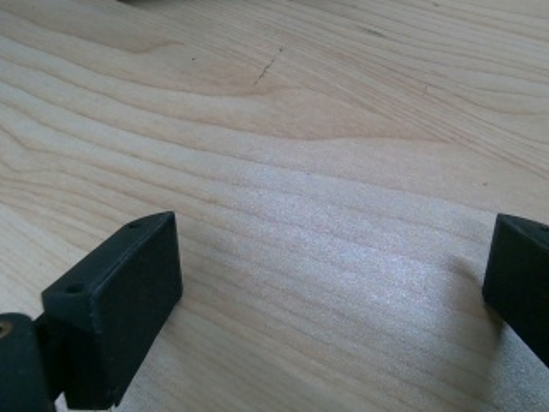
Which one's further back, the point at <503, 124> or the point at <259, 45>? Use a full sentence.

Of the point at <503, 124> and the point at <259, 45>, the camera is farther from the point at <259, 45>.

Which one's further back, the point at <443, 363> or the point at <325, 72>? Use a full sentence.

Of the point at <443, 363> and the point at <325, 72>, the camera is farther from the point at <325, 72>.

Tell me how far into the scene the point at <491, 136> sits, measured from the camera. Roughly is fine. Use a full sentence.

The estimated depth of the point at <491, 136> from the camera is 13 cm.

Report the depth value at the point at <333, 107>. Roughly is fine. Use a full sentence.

The estimated depth of the point at <333, 107> from the camera is 14 cm.

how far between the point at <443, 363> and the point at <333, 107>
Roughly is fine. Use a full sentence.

As the crow flies, the point at <443, 363> to the point at <333, 107> is 10 cm.

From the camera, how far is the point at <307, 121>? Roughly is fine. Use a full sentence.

Seen from the camera, the point at <307, 121> lies at a depth of 14 cm.

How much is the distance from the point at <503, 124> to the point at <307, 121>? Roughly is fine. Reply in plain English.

Straight-line distance, the point at <503, 124> to the point at <307, 121>: 7 cm.

